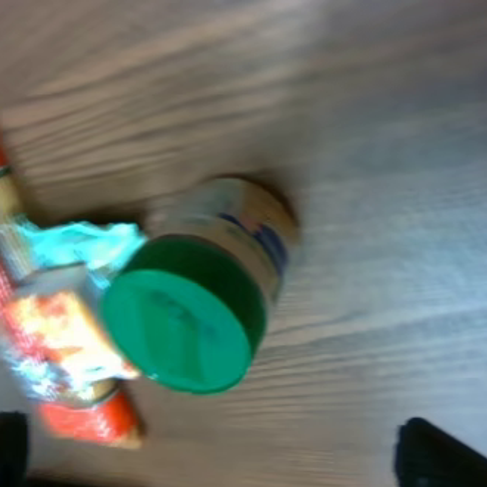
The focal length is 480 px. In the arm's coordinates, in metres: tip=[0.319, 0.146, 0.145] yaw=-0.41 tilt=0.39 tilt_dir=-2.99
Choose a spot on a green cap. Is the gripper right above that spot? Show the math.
Green cap: pixel (180, 304)
Where the gripper would land: (328, 148)
Offset right in the image ≈ -0.038 m
Offset up in the image ≈ -0.034 m
Image right, in the arm's axes = (cos(yaw), sin(yaw)) = (cos(-0.41), sin(-0.41)) = (0.917, -0.399)
Image up, in the arm's axes = (-sin(yaw), cos(yaw)) = (0.399, 0.917)
Move = offset right * image right + offset up * image up = -0.038 * (0.917, -0.399) + (-0.034) * (0.399, 0.917) = (-0.048, -0.016) m
Goal = tip + move = (0.319, 0.146) + (-0.048, -0.016) = (0.271, 0.130) m
Length of the move = sqrt((-0.048)^2 + (-0.016)^2) = 0.051 m
Lined up (within 0.02 m)? 0.051 >= 0.02, so no
